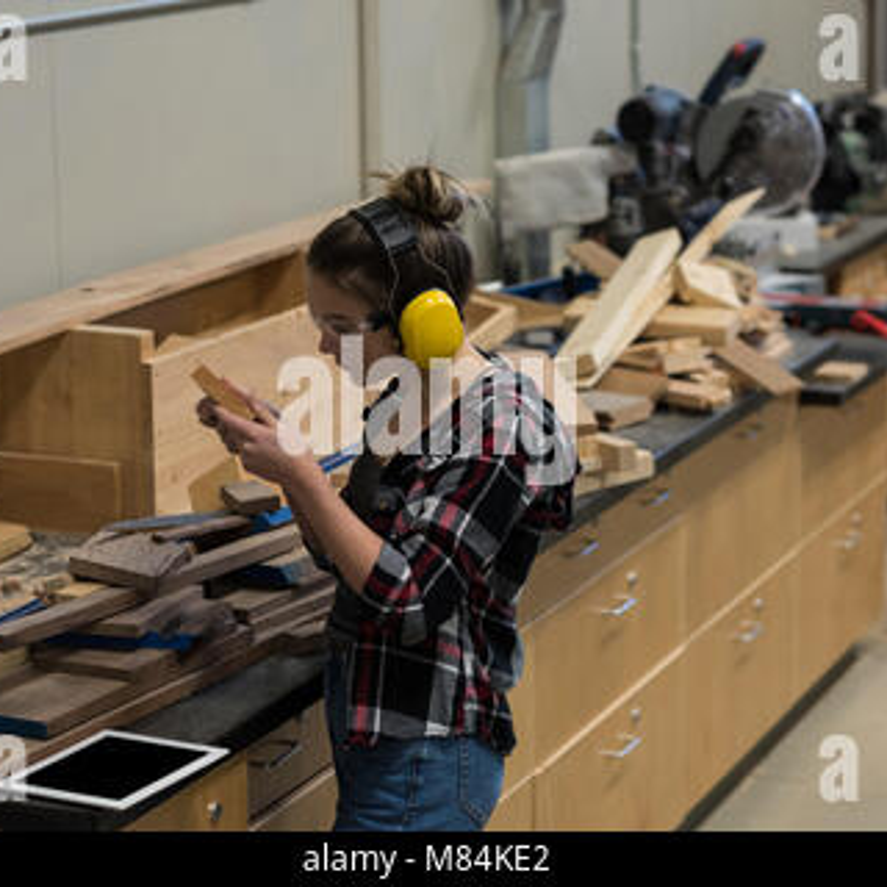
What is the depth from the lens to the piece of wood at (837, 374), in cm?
442.6
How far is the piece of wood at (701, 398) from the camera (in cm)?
391.8
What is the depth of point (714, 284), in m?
4.285
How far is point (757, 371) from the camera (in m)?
4.102
